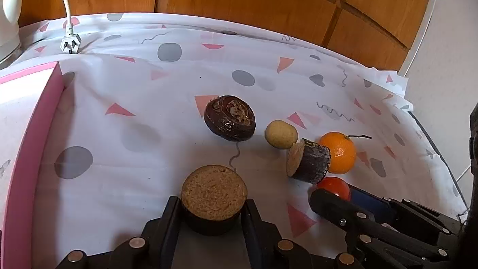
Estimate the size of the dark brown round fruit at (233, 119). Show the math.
Physical span ≈ 4.4 cm
Edge pixels: (206, 105), (254, 130)
Span in the image = √((254 − 206)² + (130 − 105)²) = 54 px
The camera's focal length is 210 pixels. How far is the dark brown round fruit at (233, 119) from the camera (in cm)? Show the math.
Depth = focal length × physical span / span in the image = 210 × 4.4 / 54 = 17.1 cm
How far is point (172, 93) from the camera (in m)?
0.199
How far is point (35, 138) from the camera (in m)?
0.106
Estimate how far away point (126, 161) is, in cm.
13.4
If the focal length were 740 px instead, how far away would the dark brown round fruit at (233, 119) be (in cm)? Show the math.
Depth = focal length × physical span / span in the image = 740 × 4.4 / 54 = 60.3 cm
